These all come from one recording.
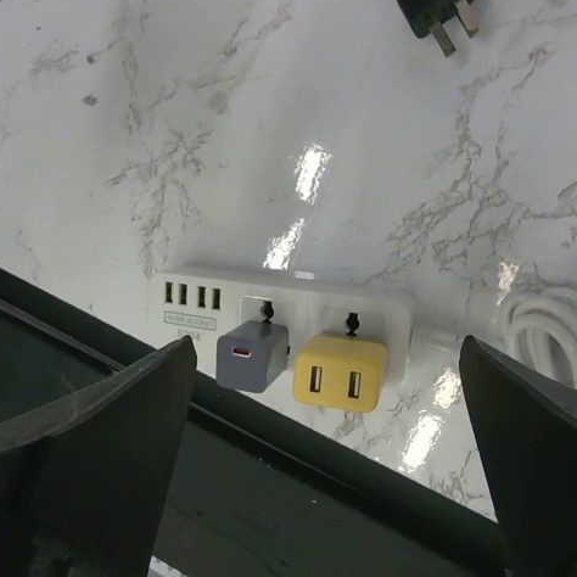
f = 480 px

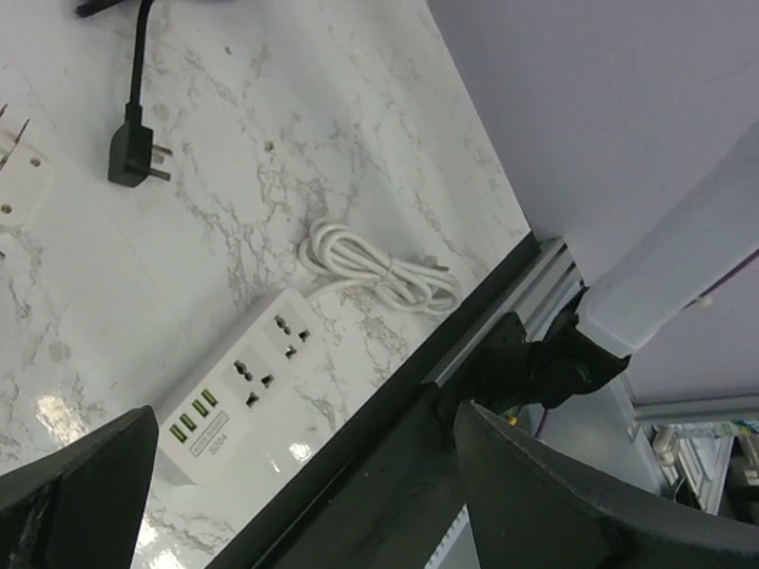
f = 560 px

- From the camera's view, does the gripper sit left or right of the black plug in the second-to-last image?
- left
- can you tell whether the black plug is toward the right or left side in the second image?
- left
